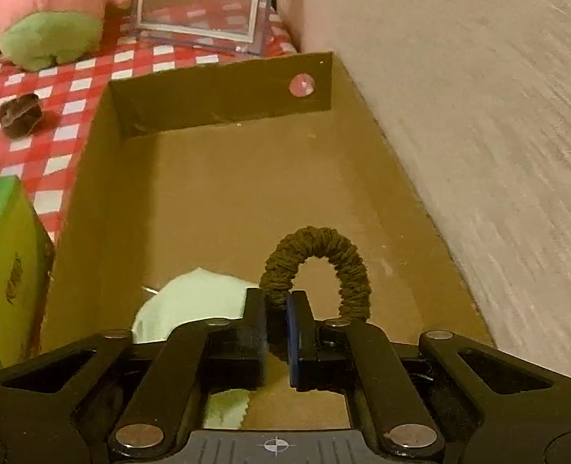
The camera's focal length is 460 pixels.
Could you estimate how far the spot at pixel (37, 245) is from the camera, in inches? Around 11.9 inches
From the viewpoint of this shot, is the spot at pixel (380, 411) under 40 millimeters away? No
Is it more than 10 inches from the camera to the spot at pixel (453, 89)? No
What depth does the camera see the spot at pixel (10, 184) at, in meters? Around 0.271 meters
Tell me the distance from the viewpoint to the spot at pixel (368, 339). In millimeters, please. Around 92 millimeters
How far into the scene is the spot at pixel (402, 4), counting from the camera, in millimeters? Around 248 millimeters
